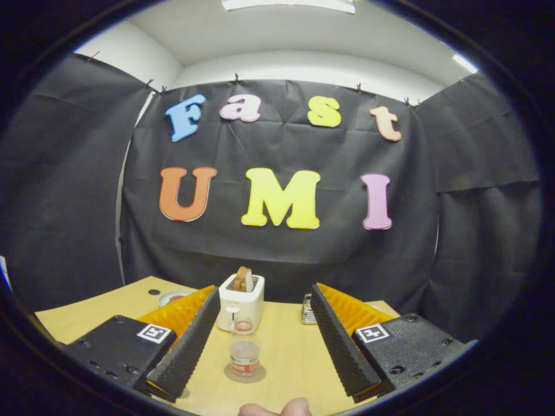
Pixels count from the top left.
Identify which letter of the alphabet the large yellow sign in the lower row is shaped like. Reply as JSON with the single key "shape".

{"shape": "M"}

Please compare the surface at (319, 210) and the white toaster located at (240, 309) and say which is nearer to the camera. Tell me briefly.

The white toaster located at (240, 309) is closer to the camera.

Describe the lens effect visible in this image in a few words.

Fisheye distortion with dark, rounded edges

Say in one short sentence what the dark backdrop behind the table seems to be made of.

The backdrop seems to be made of black fabric.

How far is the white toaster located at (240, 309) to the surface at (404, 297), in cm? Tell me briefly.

Estimated: 85.3 cm.

